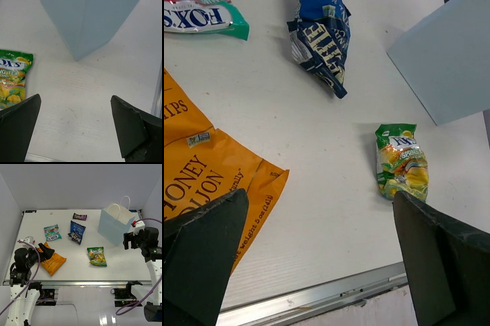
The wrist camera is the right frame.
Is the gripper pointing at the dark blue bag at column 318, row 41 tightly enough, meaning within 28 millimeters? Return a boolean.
false
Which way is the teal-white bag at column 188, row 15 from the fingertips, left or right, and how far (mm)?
Approximately 166 millimeters to the left.
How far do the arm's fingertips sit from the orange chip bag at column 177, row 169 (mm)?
It's 191 millimeters.
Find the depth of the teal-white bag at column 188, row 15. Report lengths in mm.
About 319 millimeters.
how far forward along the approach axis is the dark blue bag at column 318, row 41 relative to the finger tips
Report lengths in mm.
Still 321 millimeters.
